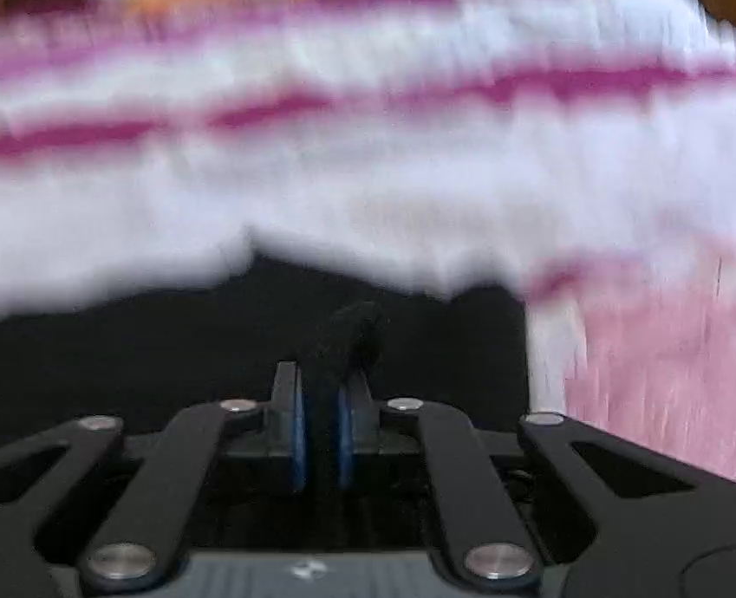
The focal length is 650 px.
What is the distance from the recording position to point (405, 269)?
27.6 cm

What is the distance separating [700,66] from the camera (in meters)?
0.56

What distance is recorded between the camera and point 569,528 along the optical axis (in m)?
0.07

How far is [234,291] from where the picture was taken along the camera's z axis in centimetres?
26.0

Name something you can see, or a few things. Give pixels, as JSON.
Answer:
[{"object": "black garment", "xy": [341, 337]}]

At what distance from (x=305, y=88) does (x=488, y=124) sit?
8.81 inches

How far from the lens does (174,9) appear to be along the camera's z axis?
4.259 feet

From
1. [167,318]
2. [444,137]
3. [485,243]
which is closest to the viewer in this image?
[167,318]

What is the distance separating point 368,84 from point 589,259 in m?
0.36

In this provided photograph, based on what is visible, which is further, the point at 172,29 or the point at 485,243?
the point at 172,29

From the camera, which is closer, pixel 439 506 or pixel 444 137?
pixel 439 506

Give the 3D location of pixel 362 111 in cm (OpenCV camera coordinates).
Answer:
(-0.3, -13.9, 46.7)

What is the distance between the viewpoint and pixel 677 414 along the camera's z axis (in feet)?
0.62

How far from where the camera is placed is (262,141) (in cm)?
37.9

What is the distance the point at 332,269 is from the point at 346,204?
2.65 inches

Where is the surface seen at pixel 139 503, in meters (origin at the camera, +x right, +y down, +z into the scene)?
(-0.025, 0.024, 0.068)

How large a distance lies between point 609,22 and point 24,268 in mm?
657

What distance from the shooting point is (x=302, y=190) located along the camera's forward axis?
13.26 inches
